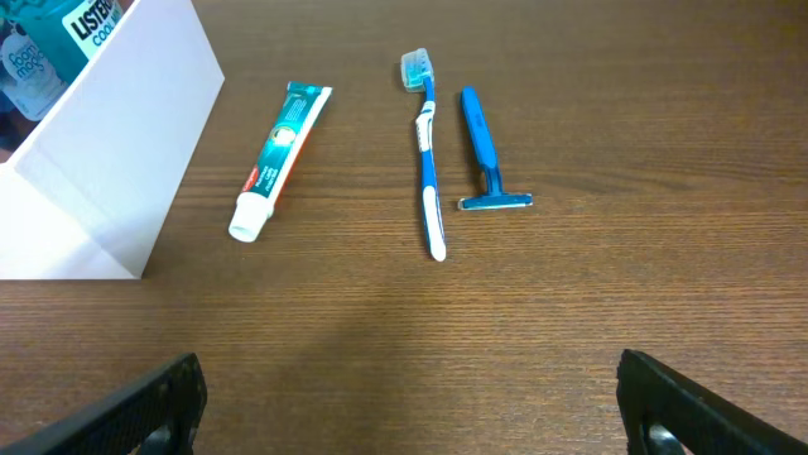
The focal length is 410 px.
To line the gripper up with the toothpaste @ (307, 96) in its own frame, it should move 0.072 m to the left and 0.032 m up.
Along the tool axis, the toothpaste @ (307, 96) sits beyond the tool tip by 0.249 m.
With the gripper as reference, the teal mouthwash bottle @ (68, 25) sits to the left.
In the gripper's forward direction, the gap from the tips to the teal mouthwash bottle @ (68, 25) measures 0.164 m.
